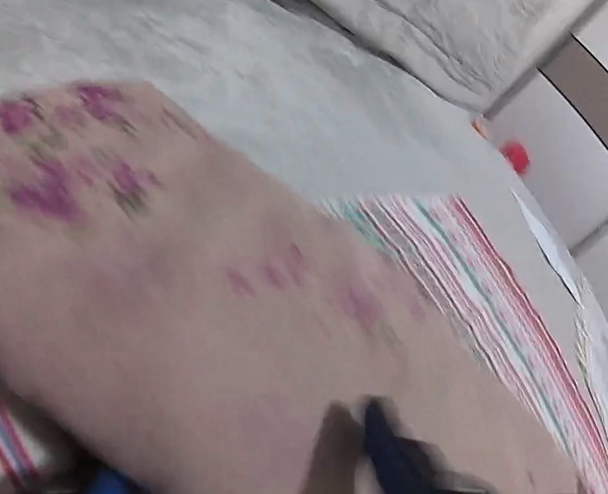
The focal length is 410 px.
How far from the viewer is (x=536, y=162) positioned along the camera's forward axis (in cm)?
172.3

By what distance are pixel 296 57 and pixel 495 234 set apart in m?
0.302

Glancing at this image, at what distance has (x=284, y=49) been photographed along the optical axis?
38.6 cm

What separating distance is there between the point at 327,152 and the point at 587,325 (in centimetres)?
66.0

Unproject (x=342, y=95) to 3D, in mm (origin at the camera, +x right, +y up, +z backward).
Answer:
(42, 156, -399)

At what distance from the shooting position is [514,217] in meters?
0.646

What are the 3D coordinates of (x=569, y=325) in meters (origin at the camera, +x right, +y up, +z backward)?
(0.395, -0.098, -0.502)

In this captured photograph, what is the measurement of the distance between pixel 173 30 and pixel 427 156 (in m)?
0.309

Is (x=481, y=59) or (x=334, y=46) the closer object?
(x=334, y=46)

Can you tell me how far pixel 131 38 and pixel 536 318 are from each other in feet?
1.458

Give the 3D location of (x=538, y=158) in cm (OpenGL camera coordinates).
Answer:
(113.4, 46.0, -171.2)

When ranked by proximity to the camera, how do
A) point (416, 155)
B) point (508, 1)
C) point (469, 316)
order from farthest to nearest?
point (508, 1)
point (416, 155)
point (469, 316)

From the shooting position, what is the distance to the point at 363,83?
496 millimetres

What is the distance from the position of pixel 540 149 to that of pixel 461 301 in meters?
1.843

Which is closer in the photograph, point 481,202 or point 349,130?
point 349,130

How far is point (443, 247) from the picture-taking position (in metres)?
0.312

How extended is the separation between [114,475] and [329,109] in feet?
1.069

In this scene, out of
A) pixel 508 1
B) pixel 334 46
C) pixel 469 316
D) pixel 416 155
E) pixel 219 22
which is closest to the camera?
pixel 469 316

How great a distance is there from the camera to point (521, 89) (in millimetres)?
1731

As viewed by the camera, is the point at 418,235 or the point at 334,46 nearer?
the point at 418,235

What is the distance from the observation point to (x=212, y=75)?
10.06 inches

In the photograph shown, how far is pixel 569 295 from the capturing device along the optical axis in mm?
639

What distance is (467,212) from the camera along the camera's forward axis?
42.9 centimetres
